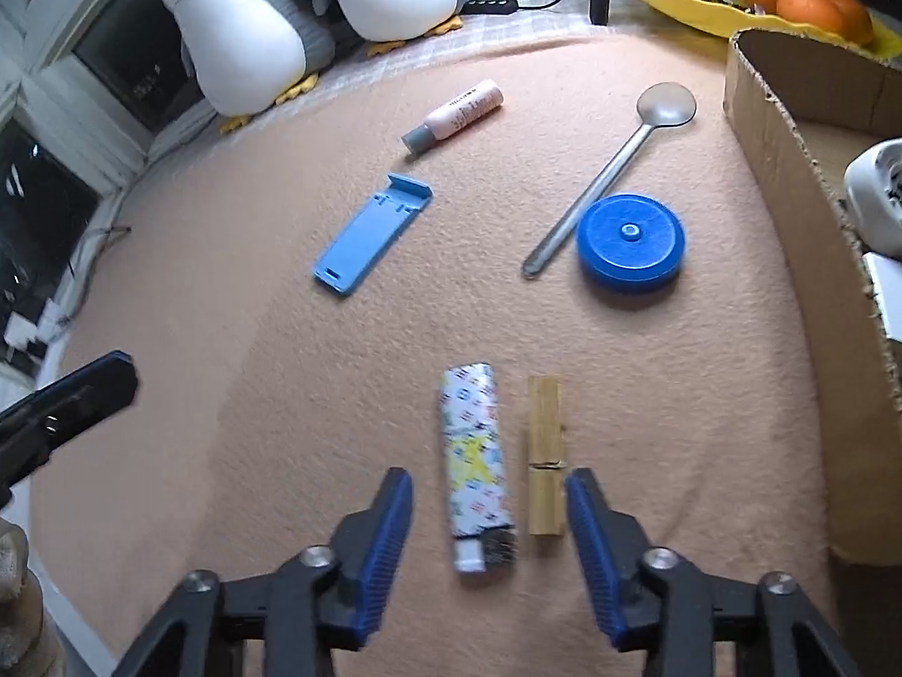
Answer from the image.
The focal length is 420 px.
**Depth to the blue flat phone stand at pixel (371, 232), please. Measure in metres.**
0.219 m

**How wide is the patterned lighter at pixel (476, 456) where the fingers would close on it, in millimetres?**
22 mm

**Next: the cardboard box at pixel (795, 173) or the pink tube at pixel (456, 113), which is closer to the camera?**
the cardboard box

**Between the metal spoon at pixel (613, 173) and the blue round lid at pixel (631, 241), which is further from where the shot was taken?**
the metal spoon

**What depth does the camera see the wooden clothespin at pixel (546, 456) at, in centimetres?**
14.9 cm

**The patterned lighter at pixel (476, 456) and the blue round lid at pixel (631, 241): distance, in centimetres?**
11.0 cm

